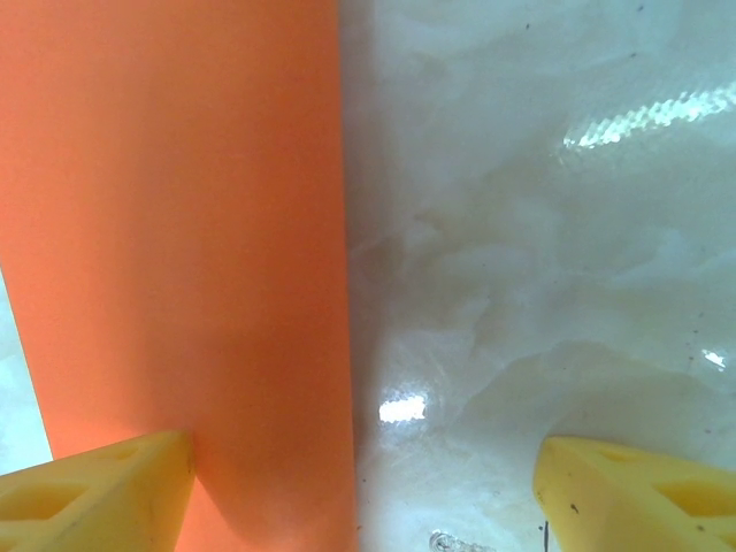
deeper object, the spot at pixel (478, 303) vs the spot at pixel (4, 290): the spot at pixel (4, 290)
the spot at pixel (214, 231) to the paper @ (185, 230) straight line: 6 millimeters
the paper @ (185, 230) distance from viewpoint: 87 millimeters
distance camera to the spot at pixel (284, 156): 80 millimeters
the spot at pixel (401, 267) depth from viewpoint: 84 millimeters
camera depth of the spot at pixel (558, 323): 82 millimeters
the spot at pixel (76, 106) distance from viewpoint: 86 millimeters
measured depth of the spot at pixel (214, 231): 86 millimeters
